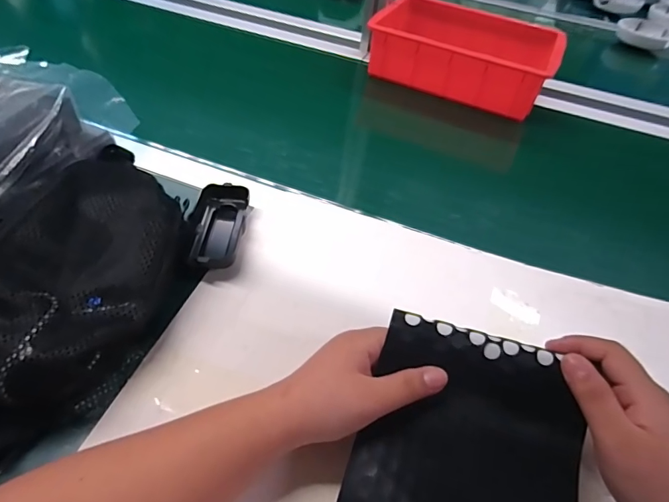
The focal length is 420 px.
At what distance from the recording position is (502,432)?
26.7 centimetres

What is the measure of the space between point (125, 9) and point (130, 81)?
0.30 meters

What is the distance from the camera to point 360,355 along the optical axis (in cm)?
28.5

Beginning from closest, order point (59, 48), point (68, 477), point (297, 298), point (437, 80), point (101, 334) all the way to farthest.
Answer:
1. point (68, 477)
2. point (101, 334)
3. point (297, 298)
4. point (437, 80)
5. point (59, 48)

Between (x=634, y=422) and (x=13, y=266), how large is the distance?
412 millimetres

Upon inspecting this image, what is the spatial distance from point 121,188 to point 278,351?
20.4 cm

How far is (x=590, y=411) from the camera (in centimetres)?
25.0

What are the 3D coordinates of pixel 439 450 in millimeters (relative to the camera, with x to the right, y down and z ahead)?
(65, 124, 266)

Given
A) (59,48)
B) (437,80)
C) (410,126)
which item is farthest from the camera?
(59,48)

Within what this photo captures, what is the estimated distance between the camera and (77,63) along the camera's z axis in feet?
6.28

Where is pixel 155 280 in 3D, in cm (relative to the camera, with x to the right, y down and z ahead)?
(-14.0, 2.3, 33.1)

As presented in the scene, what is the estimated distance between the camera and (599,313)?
16.04 inches

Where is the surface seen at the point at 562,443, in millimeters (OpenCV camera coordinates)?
(140, 118, 264)

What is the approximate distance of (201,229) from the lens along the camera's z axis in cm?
42.7

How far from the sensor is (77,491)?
0.22 m

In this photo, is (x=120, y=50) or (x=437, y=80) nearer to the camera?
(x=437, y=80)

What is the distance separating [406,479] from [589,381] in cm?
12.4

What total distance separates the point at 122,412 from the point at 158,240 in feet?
0.43

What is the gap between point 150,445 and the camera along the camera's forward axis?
244mm

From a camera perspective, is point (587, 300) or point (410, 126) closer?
point (587, 300)

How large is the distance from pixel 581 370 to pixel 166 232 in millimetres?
317

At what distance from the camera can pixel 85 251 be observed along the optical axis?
0.33m
